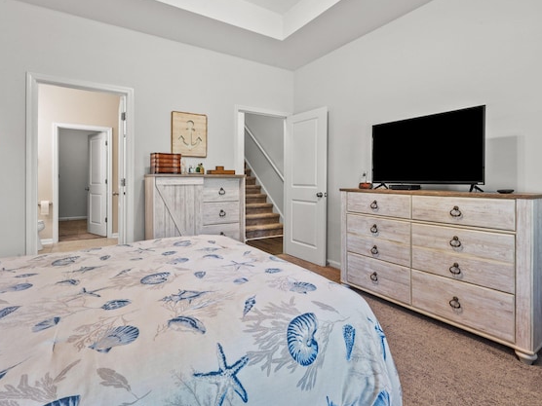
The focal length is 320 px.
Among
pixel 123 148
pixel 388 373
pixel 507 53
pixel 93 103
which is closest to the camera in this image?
pixel 388 373

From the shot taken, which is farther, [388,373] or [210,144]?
[210,144]

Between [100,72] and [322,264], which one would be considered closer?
[100,72]

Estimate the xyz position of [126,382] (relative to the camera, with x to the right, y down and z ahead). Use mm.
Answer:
(-307, 383, 706)

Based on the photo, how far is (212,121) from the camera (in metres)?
4.03

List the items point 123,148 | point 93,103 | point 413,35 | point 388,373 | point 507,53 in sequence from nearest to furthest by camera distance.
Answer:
1. point 388,373
2. point 507,53
3. point 413,35
4. point 123,148
5. point 93,103

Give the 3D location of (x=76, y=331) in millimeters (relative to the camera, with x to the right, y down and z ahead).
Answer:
(-507, 337, 874)

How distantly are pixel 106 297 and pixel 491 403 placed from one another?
1839 millimetres

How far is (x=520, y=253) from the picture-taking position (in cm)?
187

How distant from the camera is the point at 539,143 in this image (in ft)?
7.03

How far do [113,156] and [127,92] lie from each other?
2750mm

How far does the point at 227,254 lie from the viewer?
167cm

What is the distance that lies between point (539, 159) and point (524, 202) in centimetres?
55

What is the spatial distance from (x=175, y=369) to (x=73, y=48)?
11.7 feet

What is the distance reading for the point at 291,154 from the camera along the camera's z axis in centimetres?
444

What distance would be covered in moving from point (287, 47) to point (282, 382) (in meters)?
3.80

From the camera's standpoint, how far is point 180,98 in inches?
151

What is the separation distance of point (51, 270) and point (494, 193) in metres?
2.60

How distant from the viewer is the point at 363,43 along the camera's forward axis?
3507 mm

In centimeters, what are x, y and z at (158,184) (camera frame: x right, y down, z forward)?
(-112, -19, 330)

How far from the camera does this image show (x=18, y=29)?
3027 mm

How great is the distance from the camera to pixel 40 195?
5.58 meters

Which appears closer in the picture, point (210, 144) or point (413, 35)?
point (413, 35)
